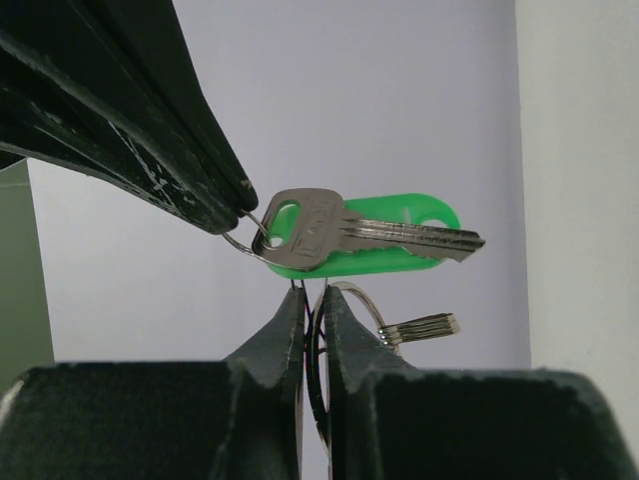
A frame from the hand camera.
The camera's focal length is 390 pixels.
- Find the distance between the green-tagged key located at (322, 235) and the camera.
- Around 9.1 centimeters
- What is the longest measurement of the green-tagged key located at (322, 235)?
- Around 4.8 centimeters
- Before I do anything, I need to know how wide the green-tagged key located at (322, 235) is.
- Around 1.8 centimeters
